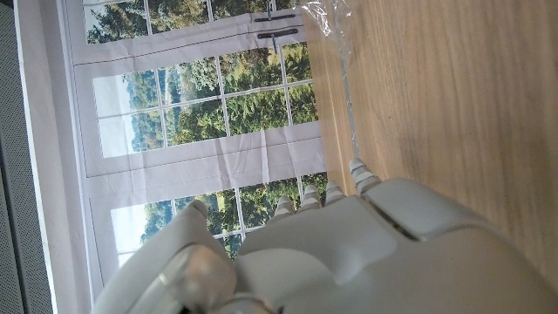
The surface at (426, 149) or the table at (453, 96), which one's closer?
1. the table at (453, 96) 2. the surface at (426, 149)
1
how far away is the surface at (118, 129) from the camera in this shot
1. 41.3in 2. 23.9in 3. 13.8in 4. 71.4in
2
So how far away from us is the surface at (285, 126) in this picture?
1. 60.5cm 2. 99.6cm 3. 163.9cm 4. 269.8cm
1
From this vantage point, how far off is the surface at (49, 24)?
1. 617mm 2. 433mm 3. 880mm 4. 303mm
1
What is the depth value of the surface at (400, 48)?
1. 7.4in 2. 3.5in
1
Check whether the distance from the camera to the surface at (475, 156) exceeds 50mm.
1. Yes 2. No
1
